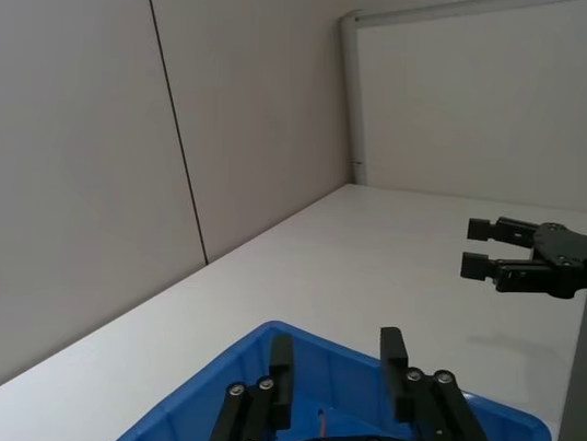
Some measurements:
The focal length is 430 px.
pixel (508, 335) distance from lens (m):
0.455
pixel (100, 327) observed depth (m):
0.557
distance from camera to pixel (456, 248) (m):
0.645
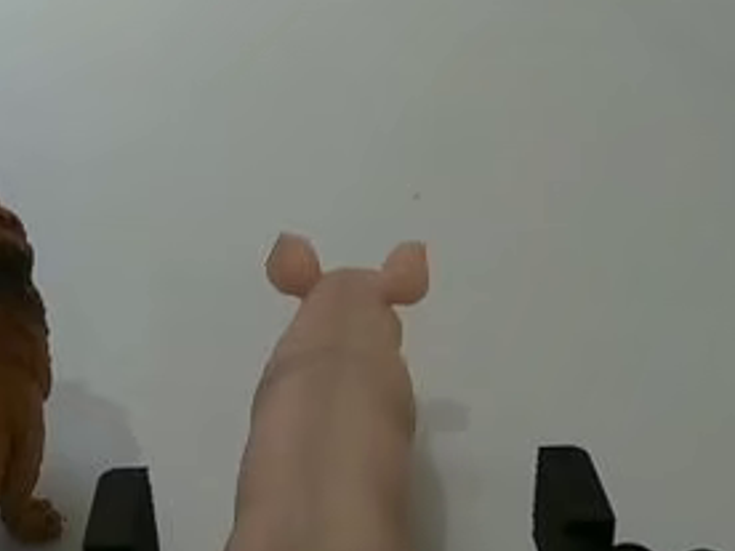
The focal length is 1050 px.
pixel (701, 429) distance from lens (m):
0.225
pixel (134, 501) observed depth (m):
0.160
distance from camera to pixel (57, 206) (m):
0.286
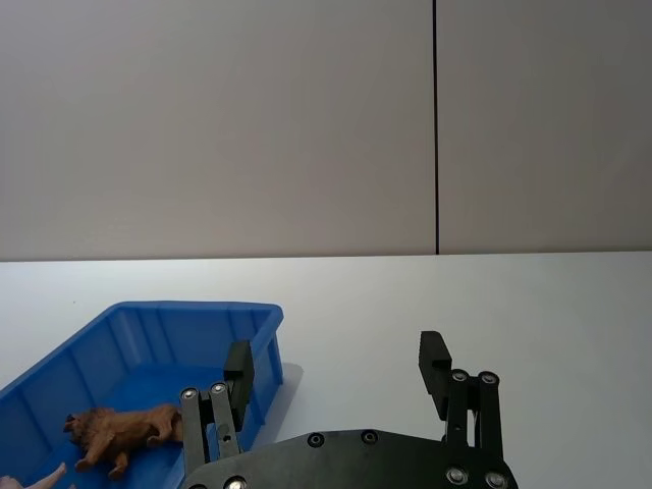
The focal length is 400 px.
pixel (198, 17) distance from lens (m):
0.520
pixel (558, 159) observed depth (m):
0.494
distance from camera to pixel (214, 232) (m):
0.641
